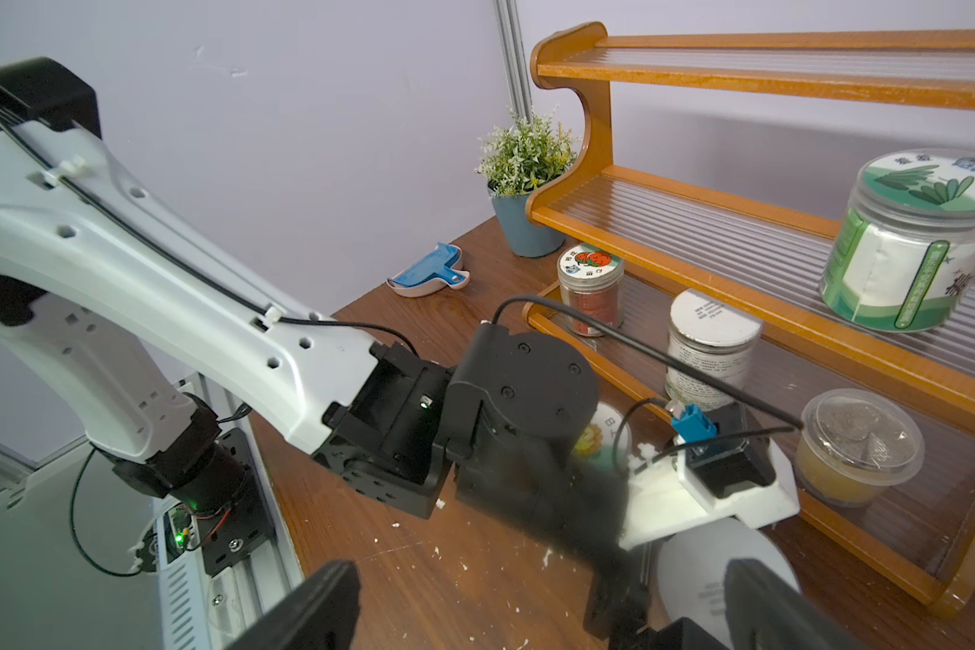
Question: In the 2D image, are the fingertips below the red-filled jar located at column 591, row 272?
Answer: Yes.

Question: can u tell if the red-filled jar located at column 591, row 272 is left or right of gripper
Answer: For alignment with the red-filled jar located at column 591, row 272, the direction of travel is right.

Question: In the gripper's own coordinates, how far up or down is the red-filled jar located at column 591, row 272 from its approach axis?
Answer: For the arm to point straight at the red-filled jar located at column 591, row 272, its up/down shift in the tool frame is 40 mm down.

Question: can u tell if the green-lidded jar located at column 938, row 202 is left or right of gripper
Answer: For alignment with the green-lidded jar located at column 938, row 202, the direction of travel is right.

